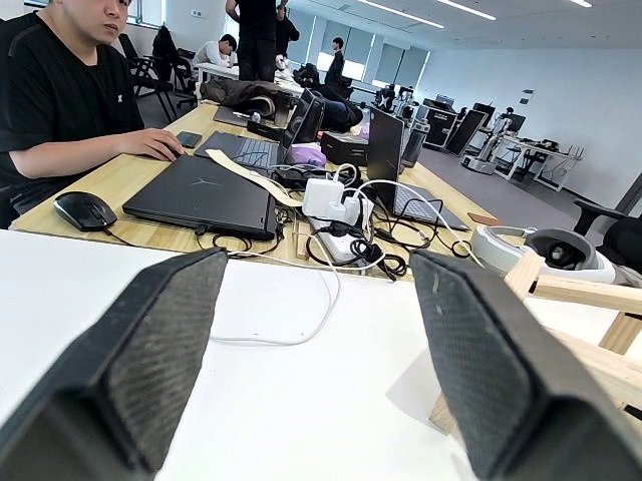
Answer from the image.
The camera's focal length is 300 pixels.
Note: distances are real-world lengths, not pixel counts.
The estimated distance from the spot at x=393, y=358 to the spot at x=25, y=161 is 91 centimetres.
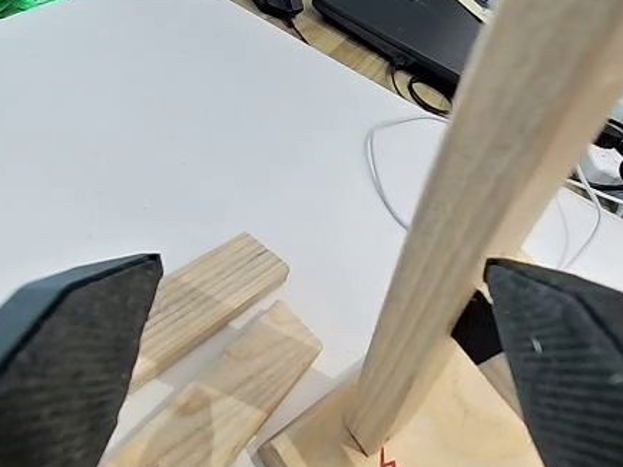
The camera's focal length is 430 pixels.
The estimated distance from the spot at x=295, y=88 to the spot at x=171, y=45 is 11 centimetres.
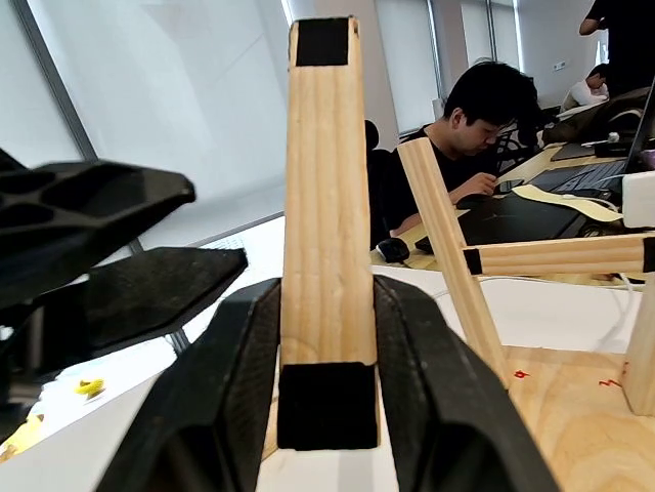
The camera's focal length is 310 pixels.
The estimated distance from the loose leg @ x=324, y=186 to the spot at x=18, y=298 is 8 centimetres.
